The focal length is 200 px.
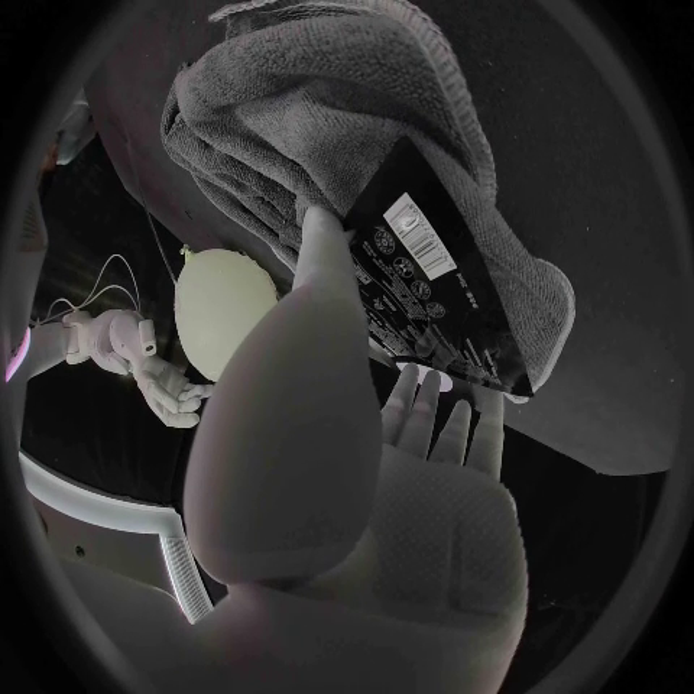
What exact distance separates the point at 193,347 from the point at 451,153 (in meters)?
0.308

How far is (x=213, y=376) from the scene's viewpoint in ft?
0.822

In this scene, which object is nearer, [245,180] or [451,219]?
[451,219]

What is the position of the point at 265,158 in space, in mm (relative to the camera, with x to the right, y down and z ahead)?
(-38, -69, 69)

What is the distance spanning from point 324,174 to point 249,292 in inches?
8.51

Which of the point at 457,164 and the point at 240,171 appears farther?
the point at 240,171

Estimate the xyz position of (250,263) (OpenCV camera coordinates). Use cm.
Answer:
(-14.2, -9.7, 25.5)

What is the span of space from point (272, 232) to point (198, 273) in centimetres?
14.9

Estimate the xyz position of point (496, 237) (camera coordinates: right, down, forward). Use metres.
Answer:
(0.050, -0.030, 0.052)

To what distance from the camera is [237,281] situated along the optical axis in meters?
0.235

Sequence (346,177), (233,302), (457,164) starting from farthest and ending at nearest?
(233,302) → (346,177) → (457,164)

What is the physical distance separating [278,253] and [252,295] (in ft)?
0.369

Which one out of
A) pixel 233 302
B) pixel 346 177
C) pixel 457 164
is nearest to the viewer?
pixel 457 164

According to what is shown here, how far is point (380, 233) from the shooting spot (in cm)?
8.0

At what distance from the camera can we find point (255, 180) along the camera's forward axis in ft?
0.273

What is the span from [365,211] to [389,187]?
0.053 ft

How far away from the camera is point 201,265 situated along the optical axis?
0.212 metres

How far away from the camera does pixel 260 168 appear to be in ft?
0.239

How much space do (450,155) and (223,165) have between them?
10.1 cm

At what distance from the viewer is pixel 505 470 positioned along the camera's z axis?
9.75 inches

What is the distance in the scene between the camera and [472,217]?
53 mm

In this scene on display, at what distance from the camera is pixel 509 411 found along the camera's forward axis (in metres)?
0.213

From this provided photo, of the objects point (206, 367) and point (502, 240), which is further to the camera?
point (206, 367)
